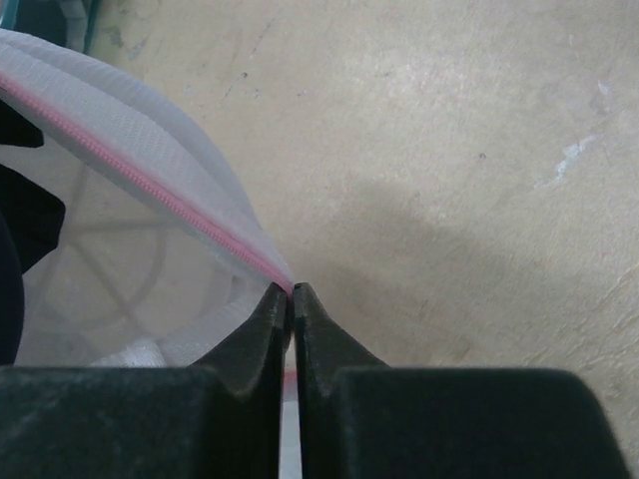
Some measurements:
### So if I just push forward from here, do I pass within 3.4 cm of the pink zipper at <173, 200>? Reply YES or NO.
NO.

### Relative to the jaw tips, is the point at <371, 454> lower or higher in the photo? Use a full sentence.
The point at <371, 454> is lower in the photo.

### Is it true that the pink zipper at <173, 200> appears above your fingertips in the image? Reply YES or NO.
YES.

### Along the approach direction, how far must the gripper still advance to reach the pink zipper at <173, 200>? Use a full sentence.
The fingertips would draw level with the pink zipper at <173, 200> after a forward move of 0.6 cm.

